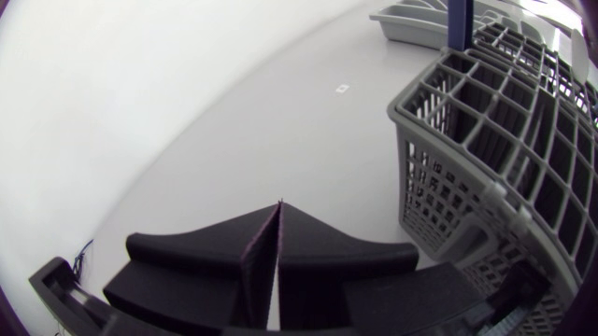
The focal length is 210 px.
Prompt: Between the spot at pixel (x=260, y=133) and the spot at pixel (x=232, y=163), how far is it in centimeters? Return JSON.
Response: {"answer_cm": 6.0}

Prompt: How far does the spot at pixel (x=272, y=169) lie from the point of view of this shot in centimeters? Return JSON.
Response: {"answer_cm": 25.2}

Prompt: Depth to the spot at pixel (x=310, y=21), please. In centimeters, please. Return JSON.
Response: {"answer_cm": 52.4}

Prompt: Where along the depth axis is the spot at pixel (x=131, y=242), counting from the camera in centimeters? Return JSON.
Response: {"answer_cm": 3.7}

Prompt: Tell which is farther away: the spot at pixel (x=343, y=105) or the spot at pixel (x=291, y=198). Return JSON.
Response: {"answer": "spot at pixel (x=343, y=105)"}

